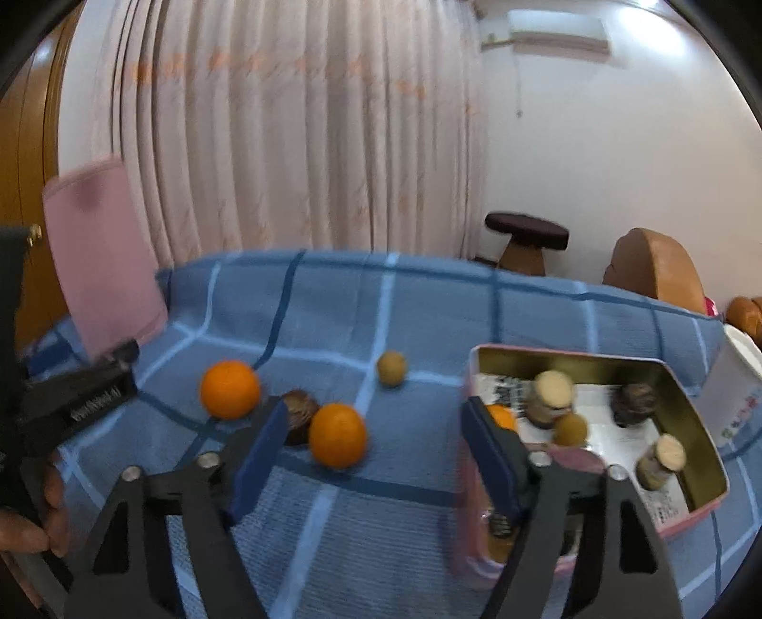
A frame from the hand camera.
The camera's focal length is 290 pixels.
I'd like to know which is nearer the camera: the blue checked cloth @ column 381, row 524 or the brown fruit @ column 298, row 417.
(A) the brown fruit
(B) the blue checked cloth
-> B
What is the depth value of the curtain @ column 285, row 142?
(A) 0.255m
(B) 0.932m
(C) 0.133m
(D) 0.488m
-> B
From this photo, how wide is the small yellow-green fruit @ column 392, row 368?
(A) 0.053m
(B) 0.036m
(C) 0.024m
(D) 0.078m
-> C
When you look at this photo, can you tell me which of the two, the dark stool @ column 525, row 237 or the pink tin box @ column 572, row 355, is positioned farther away from the camera that took it?
(A) the pink tin box
(B) the dark stool
-> B
